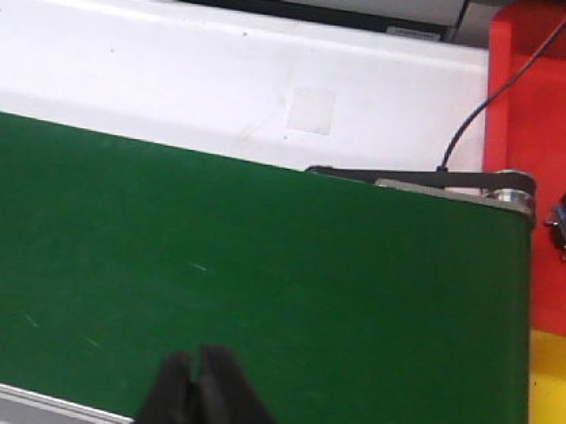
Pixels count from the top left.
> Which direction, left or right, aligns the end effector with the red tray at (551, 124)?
Right
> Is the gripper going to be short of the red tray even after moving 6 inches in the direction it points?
Yes
